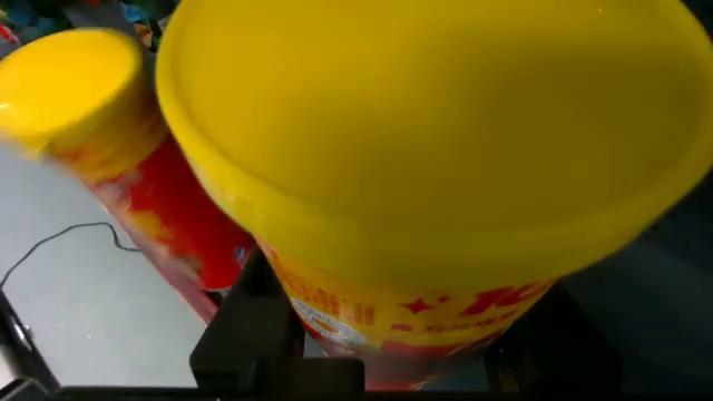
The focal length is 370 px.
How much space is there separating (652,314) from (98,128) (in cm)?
38.7

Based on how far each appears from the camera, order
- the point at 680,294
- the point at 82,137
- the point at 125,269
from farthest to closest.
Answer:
the point at 125,269
the point at 680,294
the point at 82,137

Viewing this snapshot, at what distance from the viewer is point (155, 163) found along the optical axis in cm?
17.5

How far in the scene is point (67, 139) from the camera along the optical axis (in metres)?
0.143

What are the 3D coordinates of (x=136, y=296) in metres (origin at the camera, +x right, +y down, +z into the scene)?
(-0.770, 0.338, 1.288)

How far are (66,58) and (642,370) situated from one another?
402mm

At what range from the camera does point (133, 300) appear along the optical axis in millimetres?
1283

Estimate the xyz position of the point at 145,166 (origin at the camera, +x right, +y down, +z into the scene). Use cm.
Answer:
(-9.9, -1.6, 17.2)

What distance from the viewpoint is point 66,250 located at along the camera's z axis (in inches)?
55.35

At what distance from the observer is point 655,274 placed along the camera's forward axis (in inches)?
12.14

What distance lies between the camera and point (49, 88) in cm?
15.0

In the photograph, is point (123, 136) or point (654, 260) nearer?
point (123, 136)

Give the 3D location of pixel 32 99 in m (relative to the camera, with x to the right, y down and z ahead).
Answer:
(-0.129, -0.041, 0.147)

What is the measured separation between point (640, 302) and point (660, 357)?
4.1 cm

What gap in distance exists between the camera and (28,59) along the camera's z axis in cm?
16.0

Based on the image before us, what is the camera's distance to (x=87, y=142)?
14.8 cm

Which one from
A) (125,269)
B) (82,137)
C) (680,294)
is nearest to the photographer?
(82,137)

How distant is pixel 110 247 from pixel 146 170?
4.870 feet

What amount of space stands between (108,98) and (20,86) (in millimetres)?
41

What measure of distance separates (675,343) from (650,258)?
0.230 ft

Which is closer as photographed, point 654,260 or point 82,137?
point 82,137

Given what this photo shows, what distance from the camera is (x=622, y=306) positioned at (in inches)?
11.63
